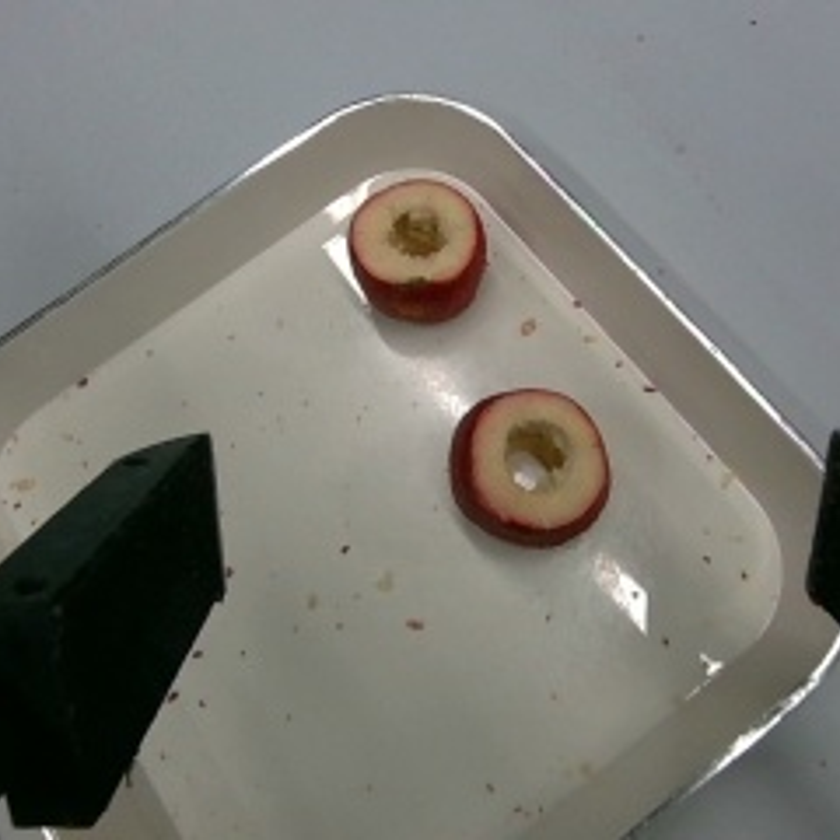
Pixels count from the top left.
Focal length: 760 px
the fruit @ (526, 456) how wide 2.9 cm
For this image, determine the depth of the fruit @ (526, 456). 15.8 cm
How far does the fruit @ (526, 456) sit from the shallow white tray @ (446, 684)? 4.8 cm
